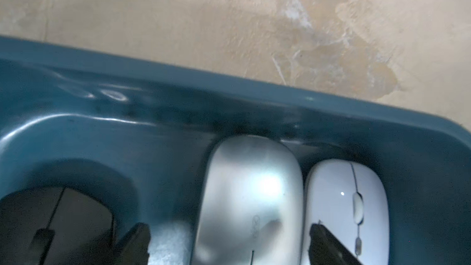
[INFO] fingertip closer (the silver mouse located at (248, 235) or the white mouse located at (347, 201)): the silver mouse
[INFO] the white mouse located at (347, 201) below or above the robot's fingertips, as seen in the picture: above
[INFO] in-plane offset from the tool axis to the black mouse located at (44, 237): left by 7.8 cm; up by 0.6 cm
